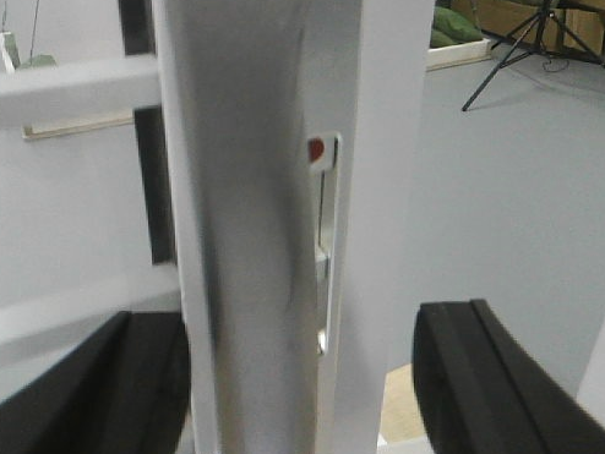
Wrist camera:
Would point (550, 171) be farther from the viewpoint than point (554, 116)?
No
Would point (500, 266) be farther from the viewpoint than point (517, 186)?
No
Would point (535, 315) be farther from the viewpoint than point (179, 102)?
Yes
How far apart, point to point, are point (500, 266) and point (554, 116) in m?
1.14
From this vantage point, how far off is point (358, 346) in m?
0.29
